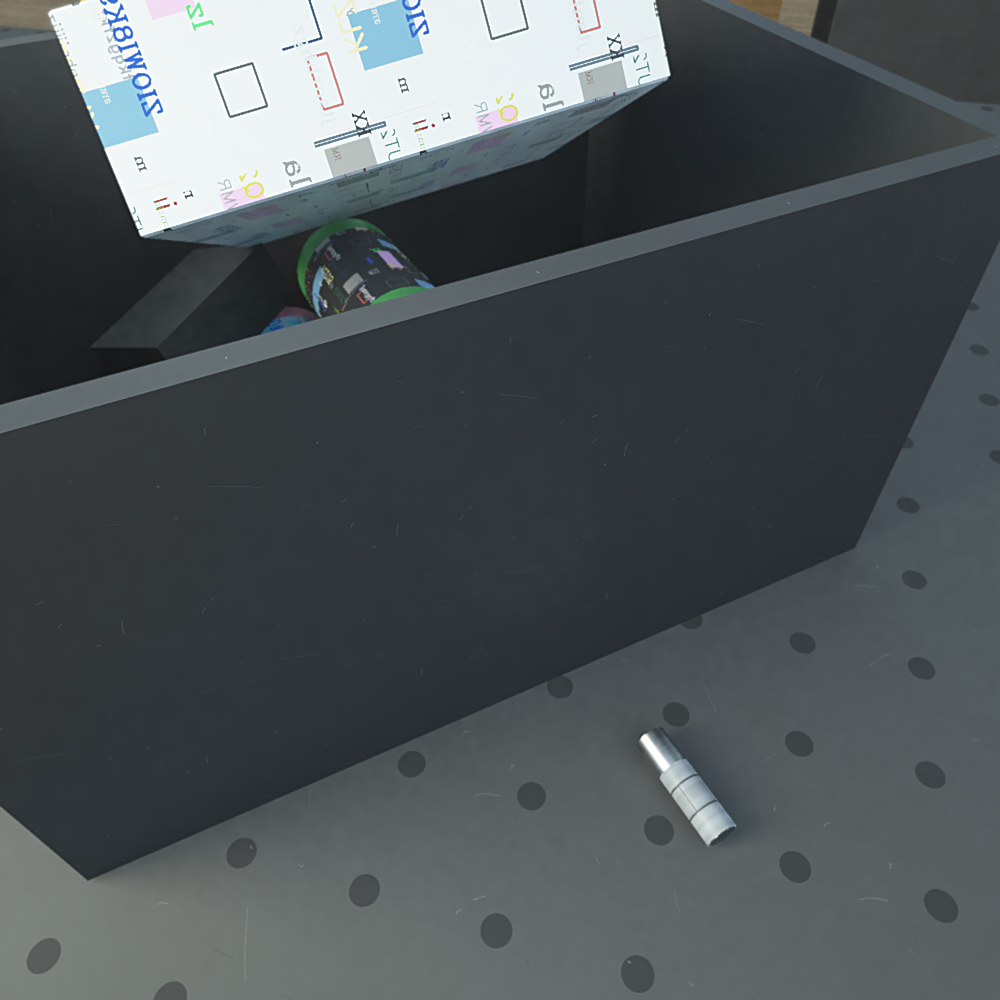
Depth estimate for the battery at column 686, row 787, please. Roughly is fine. Don't use digits. Thirty-four centimetres.
Estimate the distance between the camera and the block at column 198, row 308. Roughly is fine. Don't use digits. Forty centimetres.
Would the surface at column 160, row 83 be more than 14 centimetres from the camera in this shot? Yes.
The box at column 339, row 99 — depth? Roughly is fine. Don't use digits. Twenty-four centimetres.
Say the depth of the surface at column 802, row 934. Roughly is fine. Don't use digits. Thirty-one centimetres.
